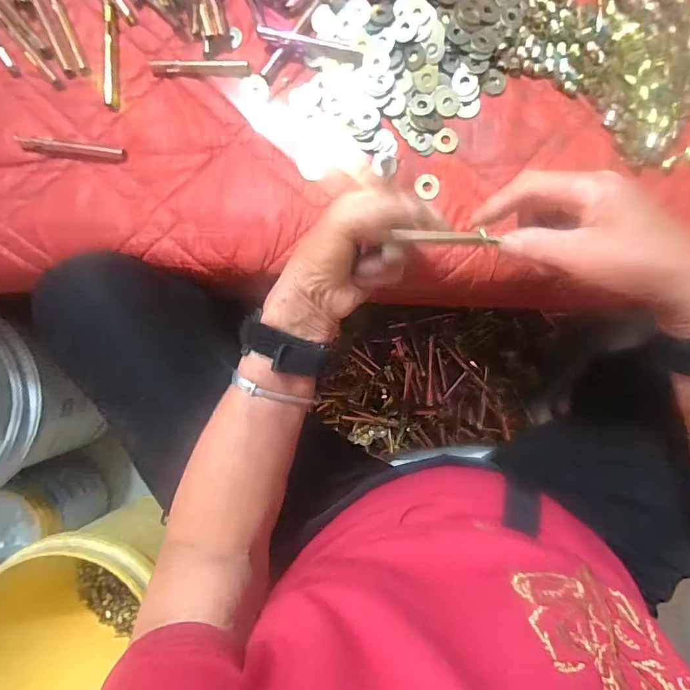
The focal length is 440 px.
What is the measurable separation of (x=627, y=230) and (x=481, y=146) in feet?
0.569

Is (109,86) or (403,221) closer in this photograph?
(403,221)

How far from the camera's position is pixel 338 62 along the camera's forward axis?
39.0cm

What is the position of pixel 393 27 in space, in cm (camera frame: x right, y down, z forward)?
(4.4, -27.2, 37.2)

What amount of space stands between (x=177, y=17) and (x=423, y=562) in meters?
0.492

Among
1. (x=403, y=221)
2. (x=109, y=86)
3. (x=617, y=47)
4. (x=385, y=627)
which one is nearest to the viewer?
(x=385, y=627)

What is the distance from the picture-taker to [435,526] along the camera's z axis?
1.065ft

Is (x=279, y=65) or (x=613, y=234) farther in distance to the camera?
(x=279, y=65)

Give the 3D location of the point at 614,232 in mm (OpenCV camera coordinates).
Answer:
(163, -67, 249)

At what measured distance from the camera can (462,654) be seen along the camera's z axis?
21.8 centimetres

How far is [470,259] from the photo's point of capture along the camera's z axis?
0.378 meters

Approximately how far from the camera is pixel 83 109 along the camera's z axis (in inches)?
16.14

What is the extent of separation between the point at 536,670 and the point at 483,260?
291mm

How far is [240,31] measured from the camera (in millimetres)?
398

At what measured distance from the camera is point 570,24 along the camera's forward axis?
366 mm

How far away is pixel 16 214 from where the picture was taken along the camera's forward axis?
409 mm

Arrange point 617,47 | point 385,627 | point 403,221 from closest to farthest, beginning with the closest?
point 385,627 < point 403,221 < point 617,47

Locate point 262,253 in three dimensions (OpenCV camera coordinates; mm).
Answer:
(-69, -80, 388)

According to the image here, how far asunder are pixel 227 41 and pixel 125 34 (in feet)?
0.312

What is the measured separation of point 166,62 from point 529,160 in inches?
13.12

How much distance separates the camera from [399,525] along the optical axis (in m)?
0.329

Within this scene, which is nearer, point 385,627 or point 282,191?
point 385,627

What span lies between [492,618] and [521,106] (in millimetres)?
397
